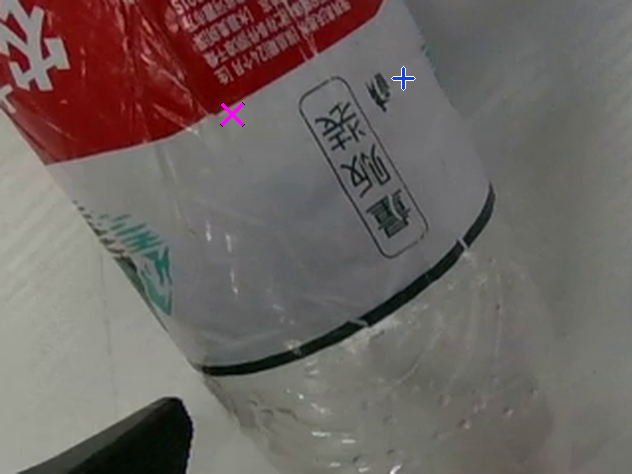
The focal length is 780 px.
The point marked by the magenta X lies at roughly 0.106 m from the camera.
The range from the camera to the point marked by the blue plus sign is 0.114 m.
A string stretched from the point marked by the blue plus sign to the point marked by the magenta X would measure 0.026 m.
